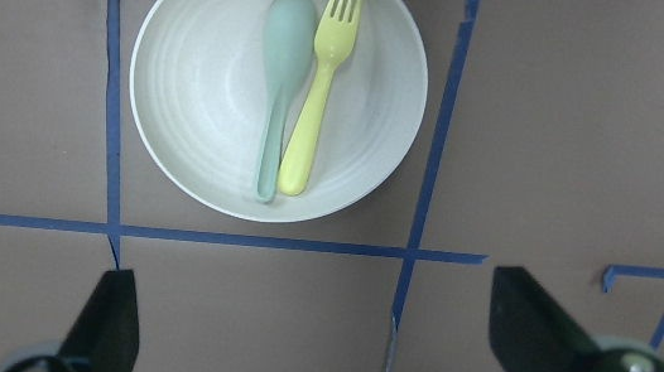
(1) Which side would I find the yellow fork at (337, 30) on relative to my fingers, left or right?
Solution: right
(2) How far away from the fingertips is the speckled off-white round plate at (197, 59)? In centimeters, please. Just the number.
Solution: 27.4
(3) How far should I advance the hand so its fingertips are level with the yellow fork? In centimeters, please. Just the number.
Solution: 24.4
